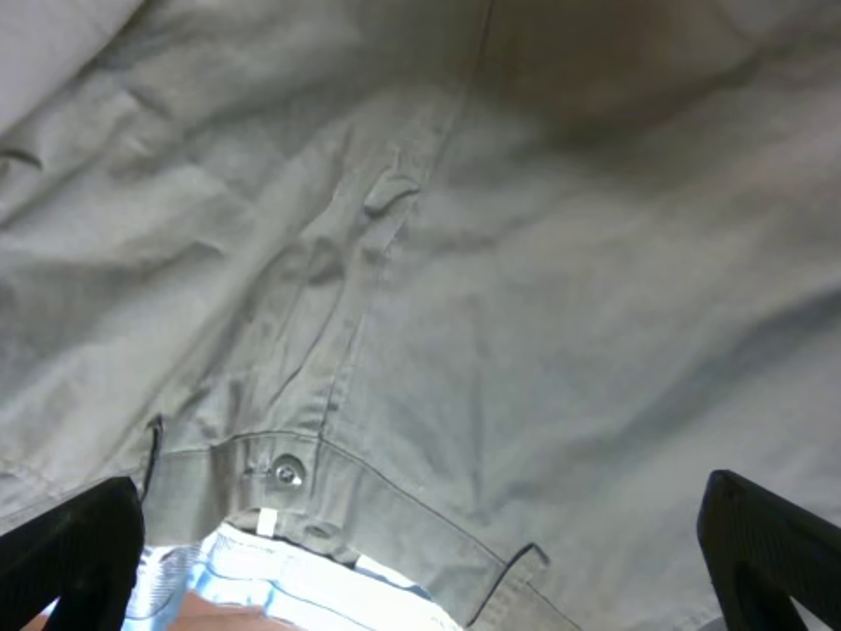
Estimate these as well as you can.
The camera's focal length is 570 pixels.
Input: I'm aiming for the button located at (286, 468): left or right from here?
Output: left
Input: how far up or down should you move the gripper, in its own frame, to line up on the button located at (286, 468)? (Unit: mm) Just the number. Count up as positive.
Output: -101
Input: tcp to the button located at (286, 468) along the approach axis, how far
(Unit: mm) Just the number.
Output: 135
